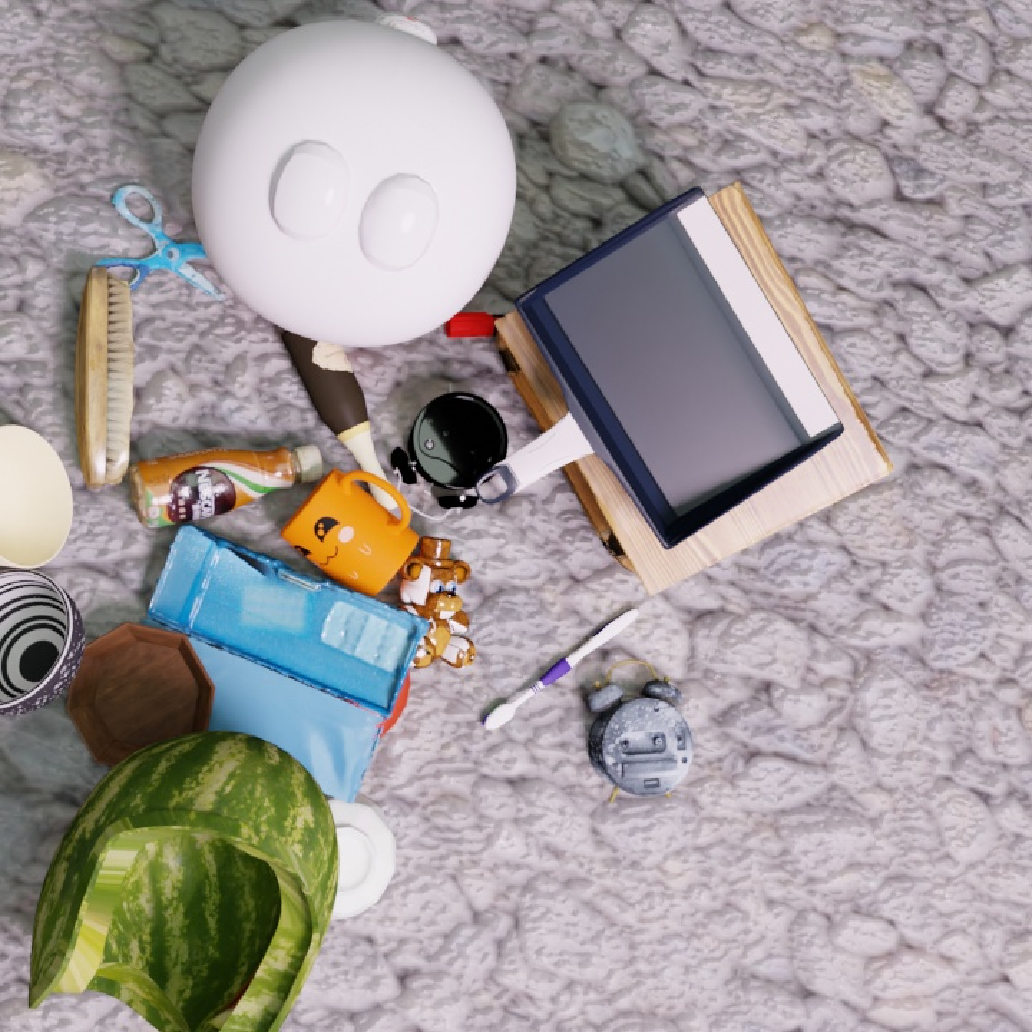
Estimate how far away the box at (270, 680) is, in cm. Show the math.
Opposite edges: (147, 615), (393, 714)
True size parallel to the image plane ≈ 22.8 cm
Apparent size = √((393 - 147)² + (714 - 615)²) = 265 px
Focal length ≈ 1320 px
Distance = focal length · true size / apparent size = 1320 · 22.8 / 265 = 113.6 cm
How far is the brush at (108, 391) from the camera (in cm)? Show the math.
Opposite edges: (104, 267), (102, 487)
True size parallel to the image plane ≈ 19.0 cm
Apparent size = √((104 - 102)² + (487 - 267)²) = 220 px
Distance = focal length · true size / apparent size = 1320 · 19.0 / 220 = 114.0 cm
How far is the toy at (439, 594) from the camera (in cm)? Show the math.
Opposite edges: (438, 537), (448, 665)
True size parallel to the image plane ≈ 11.4 cm
Apparent size = √((448 - 438)² + (665 - 537)²) = 128 px
Distance = focal length · true size / apparent size = 1320 · 11.4 / 128 = 117.6 cm
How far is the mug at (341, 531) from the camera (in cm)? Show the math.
Opposite edges: (313, 491), (403, 565)
True size parallel to the image plane ≈ 10.1 cm
Apparent size = √((403 - 313)² + (565 - 491)²) = 117 px
Distance = focal length · true size / apparent size = 1320 · 10.1 / 117 = 113.9 cm
